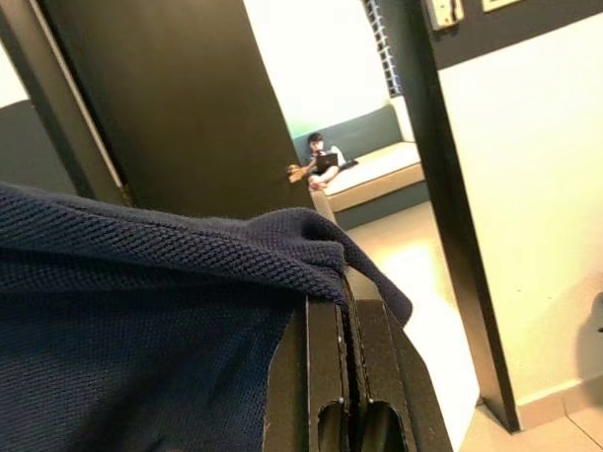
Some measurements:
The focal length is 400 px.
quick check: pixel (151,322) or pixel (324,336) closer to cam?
Pixel (324,336)

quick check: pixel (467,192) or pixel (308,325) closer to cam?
Pixel (308,325)

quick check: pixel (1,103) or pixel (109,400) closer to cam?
Pixel (109,400)

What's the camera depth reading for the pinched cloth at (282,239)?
84 millimeters

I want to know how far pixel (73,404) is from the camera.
94 millimeters

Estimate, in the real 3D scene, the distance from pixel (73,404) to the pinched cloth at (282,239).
65 millimeters

